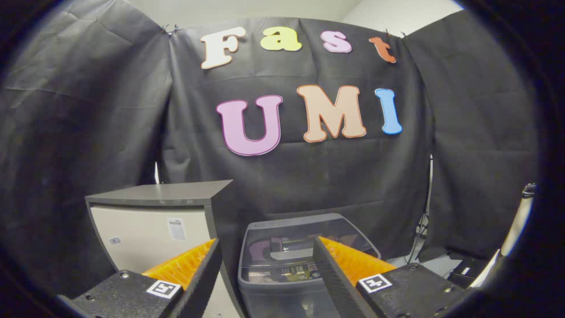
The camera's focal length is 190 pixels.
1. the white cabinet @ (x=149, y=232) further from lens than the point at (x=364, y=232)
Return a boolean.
false
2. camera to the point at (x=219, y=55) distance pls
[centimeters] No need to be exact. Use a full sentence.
The point at (x=219, y=55) has a depth from the camera of 80cm.
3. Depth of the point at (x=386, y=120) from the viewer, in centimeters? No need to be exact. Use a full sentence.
The z-distance from the camera to the point at (x=386, y=120) is 91cm.
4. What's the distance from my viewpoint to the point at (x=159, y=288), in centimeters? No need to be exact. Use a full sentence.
Along the camera's viewing axis, the point at (x=159, y=288) is 5cm out.
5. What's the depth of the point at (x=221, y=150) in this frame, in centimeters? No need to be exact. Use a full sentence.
The depth of the point at (x=221, y=150) is 83cm.
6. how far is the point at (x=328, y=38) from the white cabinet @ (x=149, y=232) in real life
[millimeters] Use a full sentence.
The point at (x=328, y=38) lies at a distance from the white cabinet @ (x=149, y=232) of about 1292mm.
